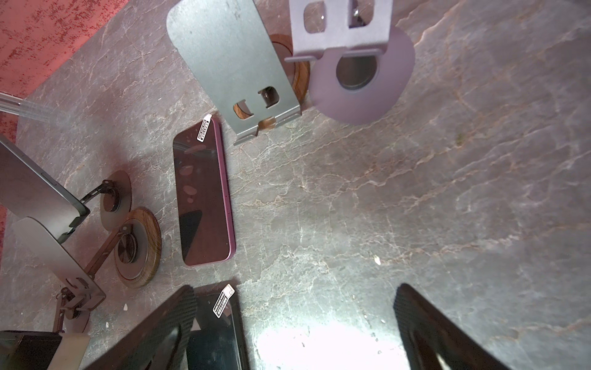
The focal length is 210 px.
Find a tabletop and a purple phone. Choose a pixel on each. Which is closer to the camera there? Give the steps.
Tabletop: pixel (319, 348), depth: about 16.6 cm
Purple phone: pixel (204, 195), depth: about 22.6 cm
Depths: 16.6 < 22.6
Answer: tabletop
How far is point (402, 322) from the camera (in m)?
0.09
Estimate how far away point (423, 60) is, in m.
0.16
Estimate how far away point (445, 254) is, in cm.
13.9
